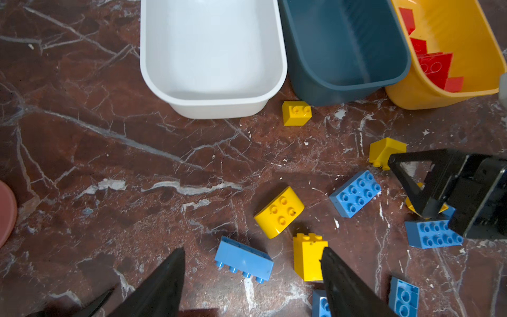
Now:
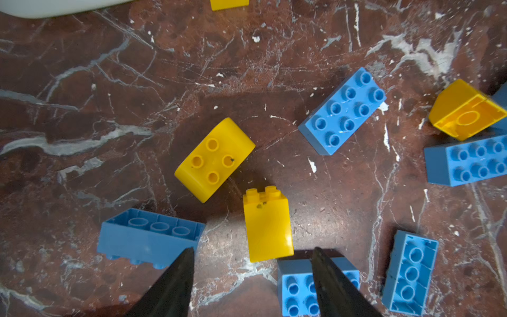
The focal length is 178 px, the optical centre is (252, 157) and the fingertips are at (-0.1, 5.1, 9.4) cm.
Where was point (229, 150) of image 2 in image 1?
[293, 206]
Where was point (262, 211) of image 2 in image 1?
[313, 247]
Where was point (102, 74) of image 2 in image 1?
[220, 150]
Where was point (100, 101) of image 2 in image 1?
[215, 165]
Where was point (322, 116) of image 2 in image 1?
[346, 194]
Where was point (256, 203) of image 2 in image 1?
[309, 241]
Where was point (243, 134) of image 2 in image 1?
[297, 197]
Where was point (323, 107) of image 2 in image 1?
[346, 188]
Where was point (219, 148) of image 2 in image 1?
[288, 204]
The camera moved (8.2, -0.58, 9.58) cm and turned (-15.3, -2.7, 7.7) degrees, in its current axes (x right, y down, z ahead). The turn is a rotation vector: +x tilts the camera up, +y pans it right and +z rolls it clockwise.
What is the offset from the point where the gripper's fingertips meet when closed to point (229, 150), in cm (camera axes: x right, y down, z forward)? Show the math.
In image 1: (293, 206)
Lens distortion: small
Corrected for the turn = (293, 206) rotated by (15.3, 2.7, -7.7) degrees = (303, 151)
Shift in x = 303 - 229 = 74 px
Pixels from centre = 303 - 252 = 51 px
Depth = (focal length * move right - pixels from centre * move ahead) / shift = (178 * 8.2 - 51 * 9.58) / 74 = (1459.6 - 488.58) / 74 = 971.02 / 74 = 13.1 cm
Right of the camera = (x - centre x) * depth / focal length = (229 - 252) * 13.1 / 178 = -1.7 cm
Down from the camera = (y - centre y) * depth / focal length = (150 - 157) * 13.1 / 178 = -0.5 cm
Offset = (right, down, depth) - fingertips = (-1.7, -0.5, 13.1) - (-0.1, 5.1, 9.4) = (-1.6, -5.6, 3.7) cm
Between the fingers? no
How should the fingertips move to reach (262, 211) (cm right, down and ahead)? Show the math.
In image 1: (313, 247)
Lens distortion: small
Corrected for the turn = (313, 247) rotated by (15.3, 2.7, -7.7) degrees = (325, 186)
Shift in x = 325 - 262 = 63 px
Pixels from centre = 325 - 252 = 73 px
Depth = (focal length * move right - pixels from centre * move ahead) / shift = (178 * 8.2 - 73 * 9.58) / 63 = (1459.6 - 699.34) / 63 = 760.26 / 63 = 12.1 cm
Right of the camera: about 0.7 cm
Down from the camera: about 3.4 cm
Offset = (right, down, depth) - fingertips = (0.7, 3.4, 12.1) - (-0.1, 5.1, 9.4) = (0.8, -1.7, 2.7) cm
Between the fingers? no
